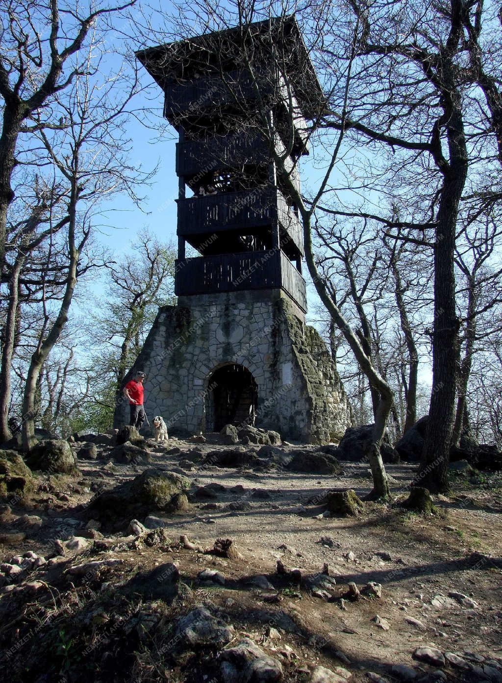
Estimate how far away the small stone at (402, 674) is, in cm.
230.3
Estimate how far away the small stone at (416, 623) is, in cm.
293.8
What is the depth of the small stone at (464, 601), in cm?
337.5
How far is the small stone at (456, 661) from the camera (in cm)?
244.7
